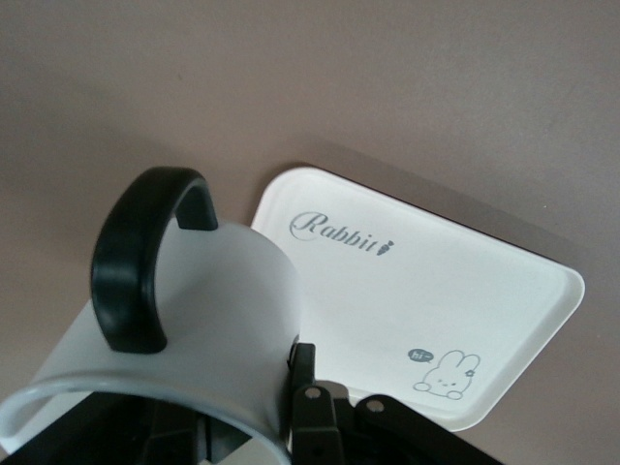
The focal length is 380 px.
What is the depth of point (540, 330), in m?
0.365
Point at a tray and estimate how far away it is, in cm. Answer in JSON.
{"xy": [429, 314], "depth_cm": 34.9}
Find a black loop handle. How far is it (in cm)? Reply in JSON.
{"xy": [165, 191], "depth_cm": 10.4}
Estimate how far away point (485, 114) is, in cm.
27.5
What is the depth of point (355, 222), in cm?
30.1
